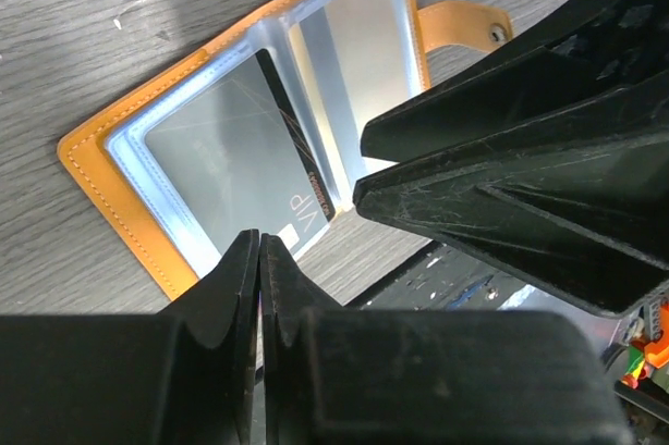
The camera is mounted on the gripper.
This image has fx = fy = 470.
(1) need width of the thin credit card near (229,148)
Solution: I'd say 0.053 meters.
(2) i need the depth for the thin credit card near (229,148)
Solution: It's 0.170 meters away.
